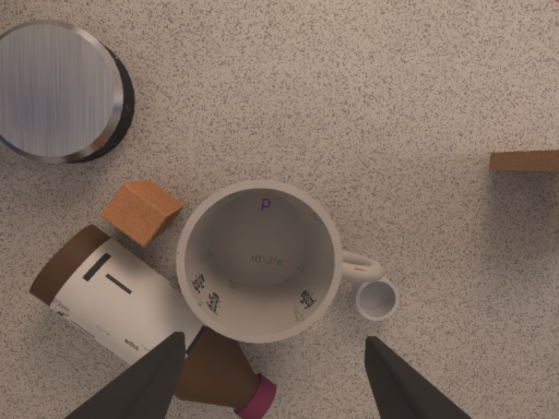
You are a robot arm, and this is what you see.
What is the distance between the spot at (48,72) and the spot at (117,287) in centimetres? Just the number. 13
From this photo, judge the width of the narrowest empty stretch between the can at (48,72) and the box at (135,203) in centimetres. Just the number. 3
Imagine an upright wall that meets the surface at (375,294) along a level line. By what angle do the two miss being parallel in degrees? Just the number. 90
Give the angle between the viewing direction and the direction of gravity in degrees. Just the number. 7
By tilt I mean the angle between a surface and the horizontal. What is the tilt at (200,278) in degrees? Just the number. 85
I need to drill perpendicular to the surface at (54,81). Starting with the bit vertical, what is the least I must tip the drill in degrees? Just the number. 0
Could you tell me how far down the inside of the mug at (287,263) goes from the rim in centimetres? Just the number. 7
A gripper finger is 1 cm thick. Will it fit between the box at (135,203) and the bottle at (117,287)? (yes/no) Yes.
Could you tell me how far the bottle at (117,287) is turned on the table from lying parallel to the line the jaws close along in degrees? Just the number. 38
